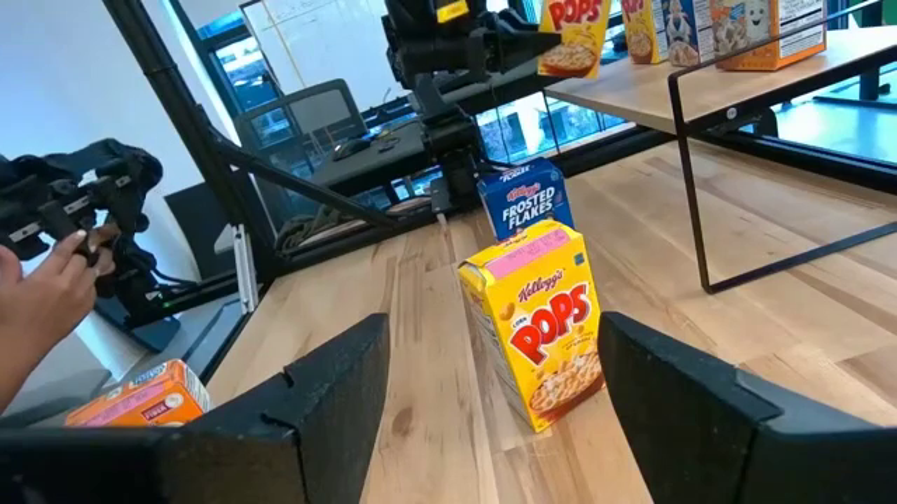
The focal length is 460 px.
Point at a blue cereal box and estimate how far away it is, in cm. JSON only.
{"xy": [522, 193], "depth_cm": 41.7}
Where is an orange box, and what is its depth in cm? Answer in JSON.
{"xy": [163, 399], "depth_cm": 27.8}
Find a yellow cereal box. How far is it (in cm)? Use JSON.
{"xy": [530, 296], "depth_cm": 27.5}
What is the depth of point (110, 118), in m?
3.01
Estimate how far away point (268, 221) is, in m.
0.77
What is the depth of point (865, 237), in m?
0.37
